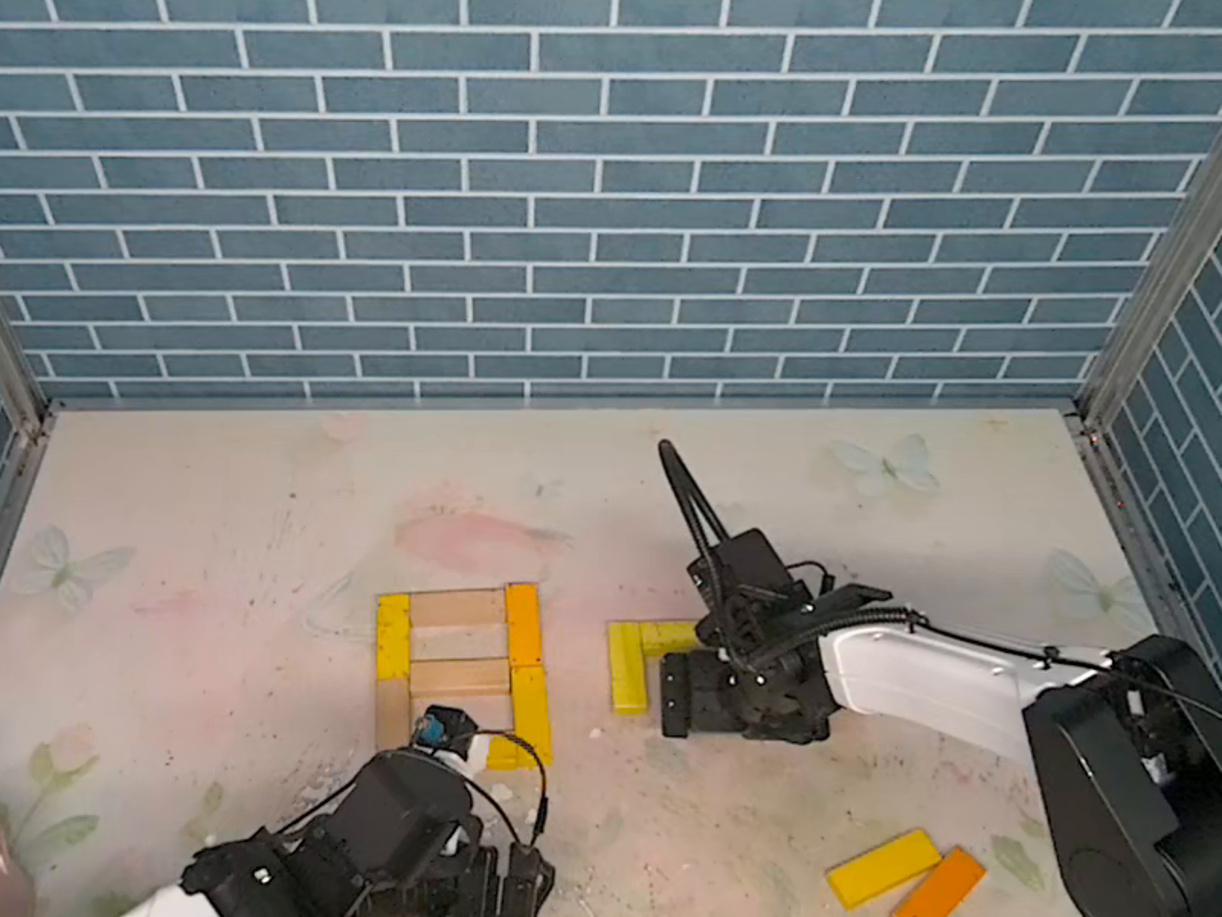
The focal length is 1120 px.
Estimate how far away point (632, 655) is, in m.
1.02
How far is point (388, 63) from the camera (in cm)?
96.6
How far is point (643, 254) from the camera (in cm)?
112.0
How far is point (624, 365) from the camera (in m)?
1.23
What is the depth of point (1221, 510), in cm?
106.6
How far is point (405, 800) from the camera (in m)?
0.62
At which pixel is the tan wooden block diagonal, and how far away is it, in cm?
(426, 673), 101.2 cm
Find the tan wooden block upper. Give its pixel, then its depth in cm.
(430, 609), 105.6 cm
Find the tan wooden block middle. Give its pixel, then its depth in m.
(391, 698), 0.996 m
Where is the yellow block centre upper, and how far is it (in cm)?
(531, 698), 99.4 cm
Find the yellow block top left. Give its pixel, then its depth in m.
(394, 614), 1.047 m
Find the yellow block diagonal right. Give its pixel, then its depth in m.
(893, 864), 0.902 m
